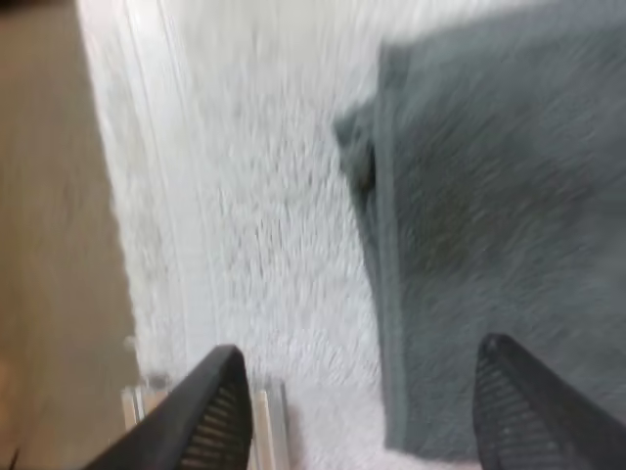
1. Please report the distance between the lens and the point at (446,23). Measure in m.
Approx. 0.211 m
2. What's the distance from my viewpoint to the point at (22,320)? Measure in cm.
Approx. 31.5 cm
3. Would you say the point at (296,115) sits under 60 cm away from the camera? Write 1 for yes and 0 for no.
1
